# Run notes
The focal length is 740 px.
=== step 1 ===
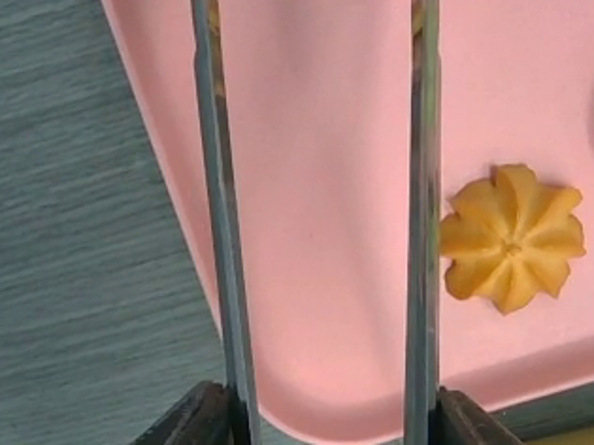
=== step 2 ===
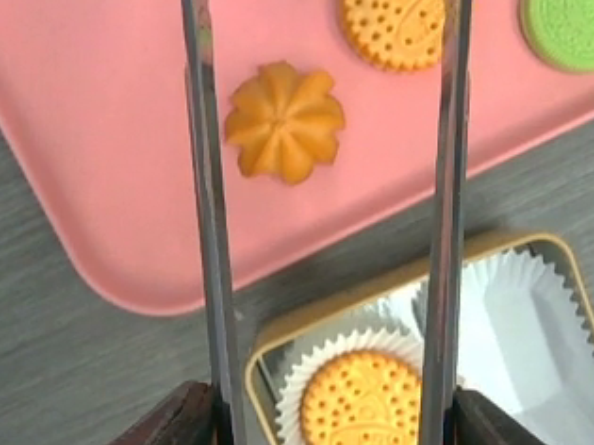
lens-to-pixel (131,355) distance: 0.284 metres
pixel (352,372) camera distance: 0.270 metres
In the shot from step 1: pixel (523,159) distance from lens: 0.215 metres
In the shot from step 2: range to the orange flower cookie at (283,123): 0.265 metres
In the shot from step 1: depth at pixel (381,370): 0.225 metres
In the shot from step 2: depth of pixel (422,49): 0.267 metres
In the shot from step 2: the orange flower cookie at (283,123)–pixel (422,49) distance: 0.056 metres
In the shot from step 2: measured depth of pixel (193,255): 0.280 metres
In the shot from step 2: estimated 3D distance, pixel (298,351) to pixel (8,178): 0.124 metres
